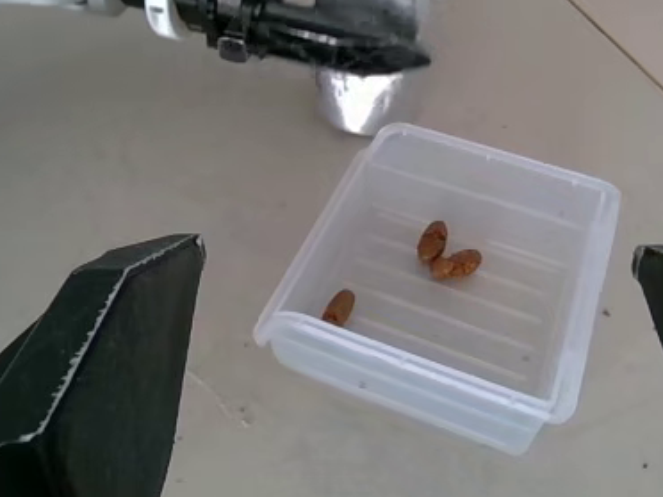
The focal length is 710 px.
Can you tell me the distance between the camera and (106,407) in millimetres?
70

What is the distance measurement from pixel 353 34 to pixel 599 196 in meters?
0.118

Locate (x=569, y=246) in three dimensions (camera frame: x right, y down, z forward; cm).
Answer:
(10.1, -0.1, 29.3)

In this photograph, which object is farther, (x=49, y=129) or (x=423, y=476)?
(x=49, y=129)

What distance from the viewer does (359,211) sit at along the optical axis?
11.80 inches

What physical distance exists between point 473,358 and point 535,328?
2.9 cm

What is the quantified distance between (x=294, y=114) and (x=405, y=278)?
107 mm

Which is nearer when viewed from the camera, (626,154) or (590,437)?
(590,437)

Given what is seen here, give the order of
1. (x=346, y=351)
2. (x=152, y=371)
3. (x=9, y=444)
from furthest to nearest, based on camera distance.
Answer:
1. (x=346, y=351)
2. (x=152, y=371)
3. (x=9, y=444)

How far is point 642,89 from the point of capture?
36.2cm

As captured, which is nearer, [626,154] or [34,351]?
[34,351]

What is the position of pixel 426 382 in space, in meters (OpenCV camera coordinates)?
(0.032, 0.043, 0.234)

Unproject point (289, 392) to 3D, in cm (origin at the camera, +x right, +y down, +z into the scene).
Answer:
(-1.5, 5.2, 26.0)

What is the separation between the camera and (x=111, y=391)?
0.071 metres

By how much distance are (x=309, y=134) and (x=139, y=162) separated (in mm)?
79

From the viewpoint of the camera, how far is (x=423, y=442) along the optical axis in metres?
0.248

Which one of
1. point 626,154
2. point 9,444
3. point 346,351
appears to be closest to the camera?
point 9,444

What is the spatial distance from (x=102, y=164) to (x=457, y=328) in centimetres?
17.4

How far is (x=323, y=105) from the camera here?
337 mm

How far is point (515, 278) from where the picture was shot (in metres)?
0.287

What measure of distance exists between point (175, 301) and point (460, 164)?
8.56 inches

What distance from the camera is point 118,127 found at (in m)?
0.337

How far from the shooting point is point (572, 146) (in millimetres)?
336
